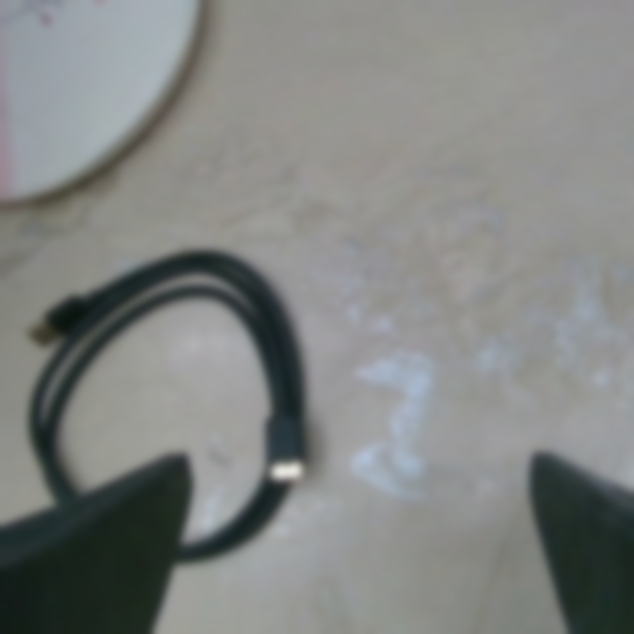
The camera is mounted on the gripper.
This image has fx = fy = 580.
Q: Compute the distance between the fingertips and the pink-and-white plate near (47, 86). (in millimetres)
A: 326
